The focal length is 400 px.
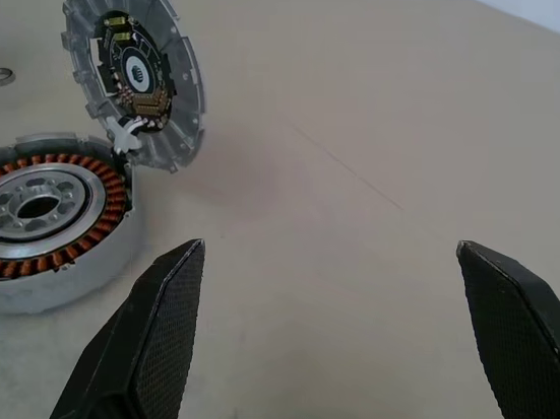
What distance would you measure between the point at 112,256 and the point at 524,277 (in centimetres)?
15.9

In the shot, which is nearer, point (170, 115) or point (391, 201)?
point (170, 115)

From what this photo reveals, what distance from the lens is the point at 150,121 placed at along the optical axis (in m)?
0.185

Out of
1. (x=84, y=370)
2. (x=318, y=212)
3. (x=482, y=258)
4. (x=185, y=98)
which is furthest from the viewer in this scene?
(x=318, y=212)

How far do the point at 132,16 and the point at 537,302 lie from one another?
6.39 inches

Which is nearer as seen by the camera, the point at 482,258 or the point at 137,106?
the point at 482,258

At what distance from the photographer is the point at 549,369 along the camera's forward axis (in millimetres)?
66

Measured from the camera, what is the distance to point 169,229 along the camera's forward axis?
21.3 cm

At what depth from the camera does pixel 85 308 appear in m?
0.177

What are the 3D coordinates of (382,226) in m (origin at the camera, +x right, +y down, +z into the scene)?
(0.058, 0.010, 0.226)

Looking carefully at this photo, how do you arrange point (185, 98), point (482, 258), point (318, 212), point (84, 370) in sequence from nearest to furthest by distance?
point (84, 370) → point (482, 258) → point (185, 98) → point (318, 212)

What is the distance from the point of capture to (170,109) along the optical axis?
172 millimetres

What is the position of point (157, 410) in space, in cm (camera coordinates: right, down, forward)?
(-2.1, 3.5, 7.0)

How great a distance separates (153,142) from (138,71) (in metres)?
0.032

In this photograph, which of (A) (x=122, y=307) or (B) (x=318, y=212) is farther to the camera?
(B) (x=318, y=212)

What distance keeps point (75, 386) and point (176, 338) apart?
0.022m

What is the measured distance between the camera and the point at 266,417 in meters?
0.135

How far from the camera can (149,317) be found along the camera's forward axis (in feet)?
0.240

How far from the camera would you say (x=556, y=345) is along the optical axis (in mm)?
66

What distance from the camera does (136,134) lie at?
19.2 centimetres

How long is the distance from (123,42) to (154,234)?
0.095 meters

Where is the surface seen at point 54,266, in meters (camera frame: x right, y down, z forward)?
(-0.095, 0.024, 0.171)
